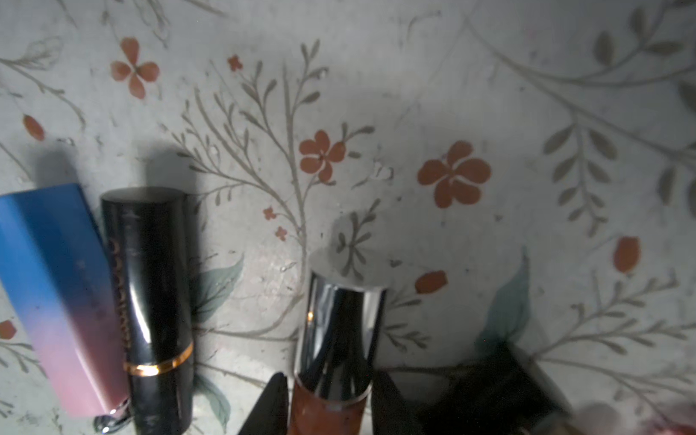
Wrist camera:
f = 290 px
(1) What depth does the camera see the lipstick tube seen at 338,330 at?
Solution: Somewhere near 2.9 inches.
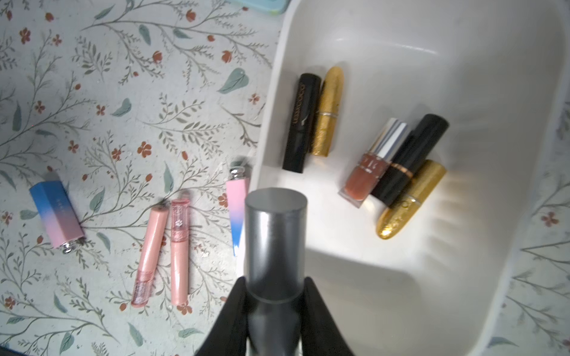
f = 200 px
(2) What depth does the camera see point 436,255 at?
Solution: Somewhere near 7.3 inches.
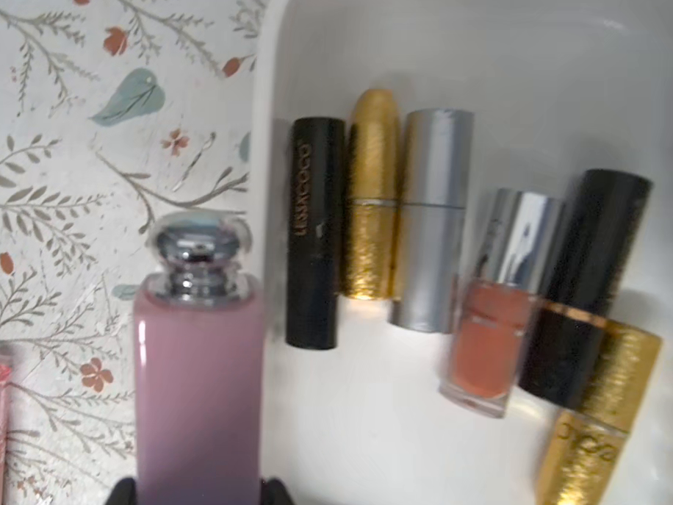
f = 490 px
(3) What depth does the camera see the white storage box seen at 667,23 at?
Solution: Somewhere near 8.0 inches.
